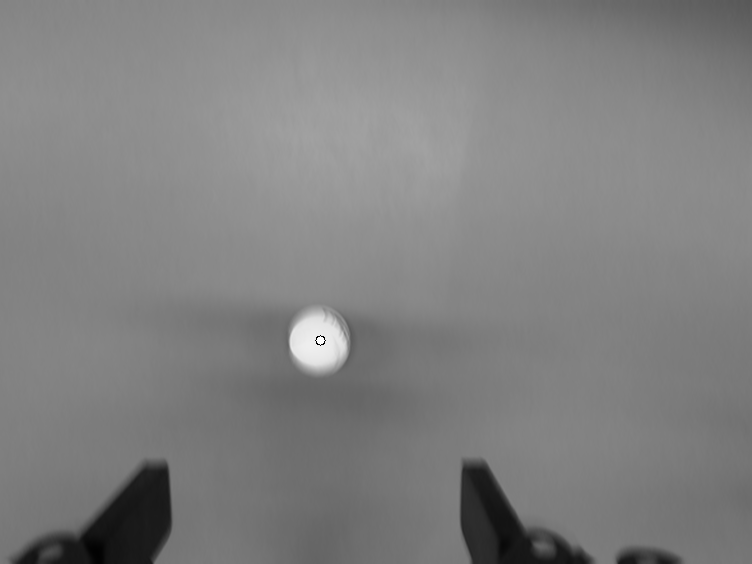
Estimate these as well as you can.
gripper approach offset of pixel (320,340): 325 mm
